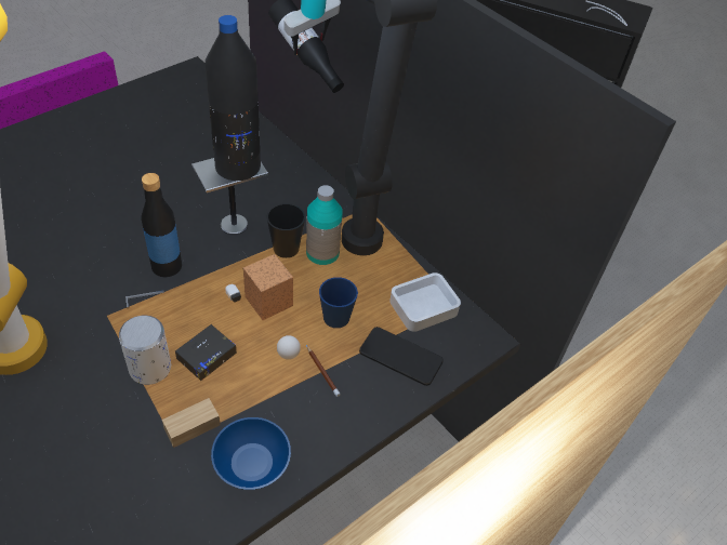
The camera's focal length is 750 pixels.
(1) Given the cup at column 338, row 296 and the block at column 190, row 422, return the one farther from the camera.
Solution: the cup
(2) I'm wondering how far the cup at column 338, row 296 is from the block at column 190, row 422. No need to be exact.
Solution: about 0.4 metres
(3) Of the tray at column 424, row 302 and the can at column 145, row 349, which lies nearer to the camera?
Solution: the can
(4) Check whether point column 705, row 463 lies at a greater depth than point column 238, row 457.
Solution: yep
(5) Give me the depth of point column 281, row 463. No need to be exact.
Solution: about 1.2 metres
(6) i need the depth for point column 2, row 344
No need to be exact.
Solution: about 1.3 metres
